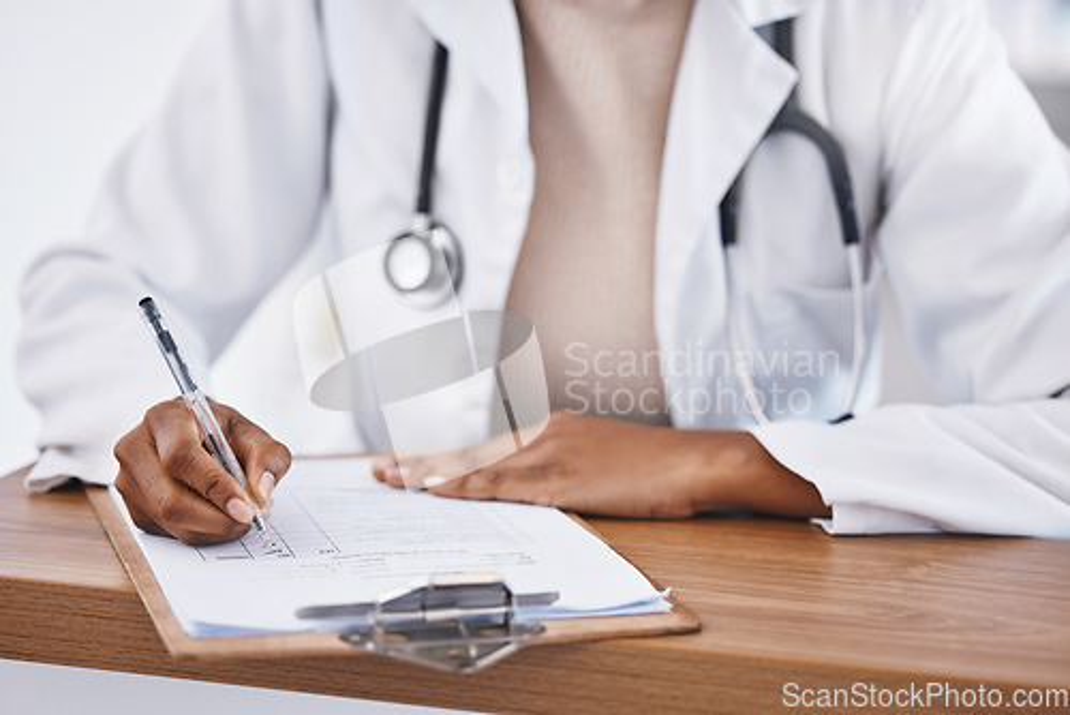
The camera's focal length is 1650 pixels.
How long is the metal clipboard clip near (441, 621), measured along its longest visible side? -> 0.102 meters
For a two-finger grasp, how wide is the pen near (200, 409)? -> 0.008 meters
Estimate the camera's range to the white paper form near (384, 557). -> 0.744 meters
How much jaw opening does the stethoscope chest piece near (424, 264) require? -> 0.045 meters
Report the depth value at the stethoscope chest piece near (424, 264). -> 0.798 meters
